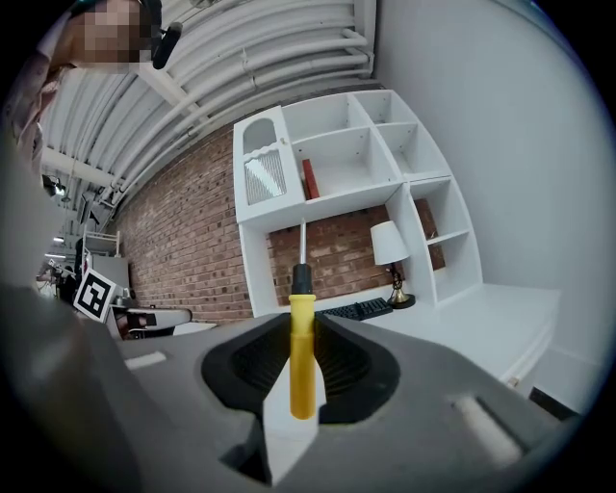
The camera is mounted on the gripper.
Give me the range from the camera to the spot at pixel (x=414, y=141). 522 mm.
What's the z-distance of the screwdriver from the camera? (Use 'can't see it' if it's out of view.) 101 mm.
